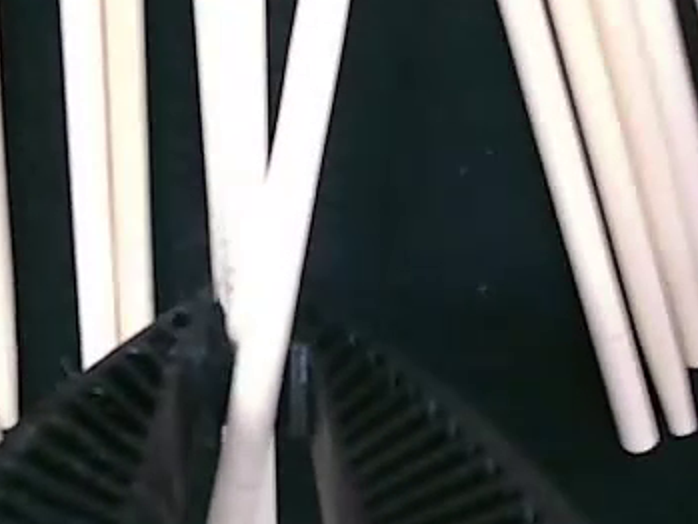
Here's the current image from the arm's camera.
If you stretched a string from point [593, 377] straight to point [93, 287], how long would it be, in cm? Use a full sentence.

Going straight from point [593, 377] to point [93, 287] covers 8.4 cm.

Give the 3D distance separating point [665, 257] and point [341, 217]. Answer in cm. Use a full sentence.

distance from point [665, 257] to point [341, 217] is roughly 5.2 cm

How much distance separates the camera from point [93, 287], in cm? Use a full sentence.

Point [93, 287] appears at a camera distance of 13.8 cm.

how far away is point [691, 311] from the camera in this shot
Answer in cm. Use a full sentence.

Point [691, 311] is at a depth of 15.1 cm.

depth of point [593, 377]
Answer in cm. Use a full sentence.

The picture puts point [593, 377] at a depth of 15.8 cm.

